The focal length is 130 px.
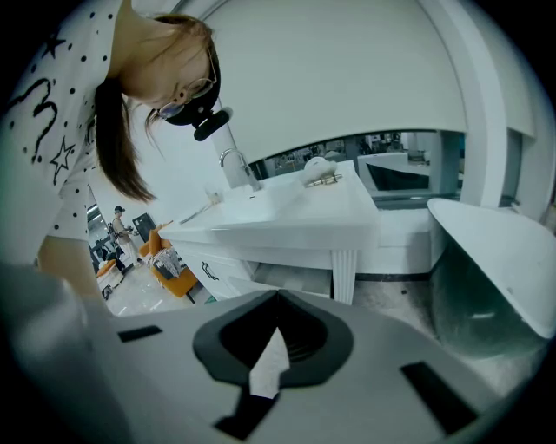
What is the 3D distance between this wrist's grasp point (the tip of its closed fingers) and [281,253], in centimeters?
20.3

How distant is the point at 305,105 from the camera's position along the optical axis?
57.8cm

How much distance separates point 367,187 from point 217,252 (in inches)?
57.41

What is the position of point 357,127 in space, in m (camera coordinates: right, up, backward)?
(0.406, 0.510, -0.543)

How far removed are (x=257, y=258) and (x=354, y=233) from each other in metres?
0.267

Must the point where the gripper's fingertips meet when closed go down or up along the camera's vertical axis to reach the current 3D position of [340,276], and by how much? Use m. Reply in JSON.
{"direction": "down", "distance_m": 0.067}

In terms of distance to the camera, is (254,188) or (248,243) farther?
(254,188)

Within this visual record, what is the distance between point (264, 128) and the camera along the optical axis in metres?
0.734

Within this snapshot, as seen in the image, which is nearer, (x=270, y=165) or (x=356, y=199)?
(x=356, y=199)

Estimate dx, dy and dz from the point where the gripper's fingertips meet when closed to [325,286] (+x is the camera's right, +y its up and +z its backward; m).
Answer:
(0.123, -0.111, -0.204)

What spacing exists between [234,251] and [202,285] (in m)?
1.339

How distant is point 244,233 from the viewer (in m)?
0.270

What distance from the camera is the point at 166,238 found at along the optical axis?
1.855 ft

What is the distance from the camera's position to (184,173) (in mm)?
1005

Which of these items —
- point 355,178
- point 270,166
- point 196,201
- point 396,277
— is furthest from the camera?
point 270,166

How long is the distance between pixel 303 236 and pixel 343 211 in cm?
8.6

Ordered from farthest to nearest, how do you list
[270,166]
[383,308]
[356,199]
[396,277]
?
[270,166], [396,277], [383,308], [356,199]

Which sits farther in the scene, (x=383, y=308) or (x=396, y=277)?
(x=396, y=277)

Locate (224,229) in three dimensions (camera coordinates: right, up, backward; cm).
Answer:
(-13.2, -1.5, -29.5)

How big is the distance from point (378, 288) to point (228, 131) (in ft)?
5.183

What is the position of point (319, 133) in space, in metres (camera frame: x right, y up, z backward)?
(0.218, 0.504, -0.639)

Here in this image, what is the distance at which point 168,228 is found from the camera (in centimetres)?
57.4

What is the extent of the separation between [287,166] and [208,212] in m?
1.037

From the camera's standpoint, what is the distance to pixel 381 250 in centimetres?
68.2

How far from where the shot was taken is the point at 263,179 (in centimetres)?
118.4

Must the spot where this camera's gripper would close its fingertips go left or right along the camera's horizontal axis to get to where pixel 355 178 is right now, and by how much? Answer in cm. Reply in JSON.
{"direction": "right", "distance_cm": 26.0}

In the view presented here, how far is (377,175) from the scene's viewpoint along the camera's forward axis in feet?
3.633
